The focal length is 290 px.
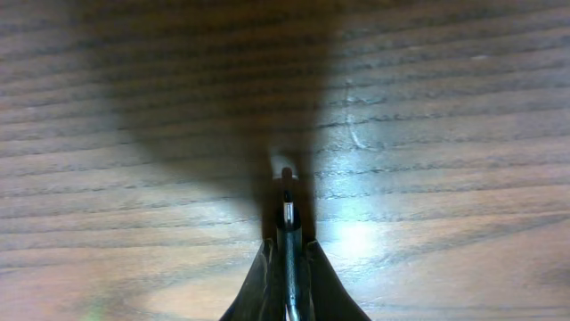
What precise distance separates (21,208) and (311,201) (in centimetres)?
8.0

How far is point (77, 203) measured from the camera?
78 millimetres

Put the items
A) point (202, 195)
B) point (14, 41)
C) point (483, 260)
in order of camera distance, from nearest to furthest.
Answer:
1. point (14, 41)
2. point (202, 195)
3. point (483, 260)

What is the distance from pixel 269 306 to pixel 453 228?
62 millimetres

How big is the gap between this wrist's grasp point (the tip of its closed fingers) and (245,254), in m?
0.01

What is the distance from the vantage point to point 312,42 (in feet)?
0.17

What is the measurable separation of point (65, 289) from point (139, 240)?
5.1 cm

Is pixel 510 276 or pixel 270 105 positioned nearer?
pixel 270 105

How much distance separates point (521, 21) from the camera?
5.0cm

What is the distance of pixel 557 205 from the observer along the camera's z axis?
82 mm

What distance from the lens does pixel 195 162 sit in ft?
0.23

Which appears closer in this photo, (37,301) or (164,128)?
(164,128)

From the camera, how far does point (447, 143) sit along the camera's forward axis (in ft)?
0.22

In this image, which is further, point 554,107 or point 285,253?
point 285,253

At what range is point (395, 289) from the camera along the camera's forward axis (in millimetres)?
114

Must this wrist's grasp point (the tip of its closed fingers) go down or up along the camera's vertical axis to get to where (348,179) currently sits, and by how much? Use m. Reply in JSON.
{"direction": "up", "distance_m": 0.030}

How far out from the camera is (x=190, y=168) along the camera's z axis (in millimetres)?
71

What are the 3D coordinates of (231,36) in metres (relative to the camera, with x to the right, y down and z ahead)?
(-0.009, -0.022, 0.051)

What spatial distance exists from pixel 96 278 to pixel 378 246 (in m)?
0.10

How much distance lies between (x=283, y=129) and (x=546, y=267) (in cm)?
11.4

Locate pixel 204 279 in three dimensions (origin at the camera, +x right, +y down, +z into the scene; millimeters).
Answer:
(-29, 44, 106)

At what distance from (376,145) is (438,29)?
2.7 centimetres

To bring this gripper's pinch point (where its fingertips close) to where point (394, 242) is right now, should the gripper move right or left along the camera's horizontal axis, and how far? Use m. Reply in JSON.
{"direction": "right", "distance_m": 0.036}

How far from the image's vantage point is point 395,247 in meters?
0.10

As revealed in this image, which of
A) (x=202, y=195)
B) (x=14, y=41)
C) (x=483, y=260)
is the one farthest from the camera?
(x=483, y=260)

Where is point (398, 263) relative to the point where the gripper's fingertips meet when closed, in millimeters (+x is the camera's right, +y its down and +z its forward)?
(41, 2, 7)

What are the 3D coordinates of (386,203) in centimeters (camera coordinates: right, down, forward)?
(2.9, 1.3, 8.1)
